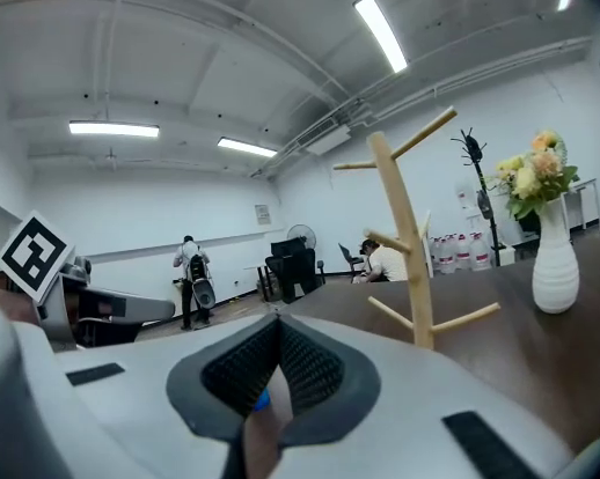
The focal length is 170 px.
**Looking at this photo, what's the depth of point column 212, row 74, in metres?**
Point column 212, row 74 sits about 1.628 metres away.

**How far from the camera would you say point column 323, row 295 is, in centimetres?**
73.9 centimetres, roughly.

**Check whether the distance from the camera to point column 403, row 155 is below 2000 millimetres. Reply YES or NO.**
NO

